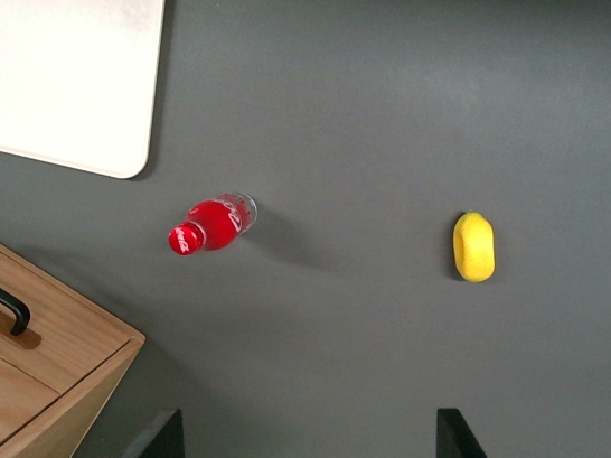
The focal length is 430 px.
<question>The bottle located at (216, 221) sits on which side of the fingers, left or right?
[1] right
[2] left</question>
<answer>[2] left</answer>
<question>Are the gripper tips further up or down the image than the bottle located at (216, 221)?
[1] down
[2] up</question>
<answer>[1] down</answer>
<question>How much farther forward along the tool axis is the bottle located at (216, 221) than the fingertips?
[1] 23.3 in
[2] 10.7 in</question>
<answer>[2] 10.7 in</answer>
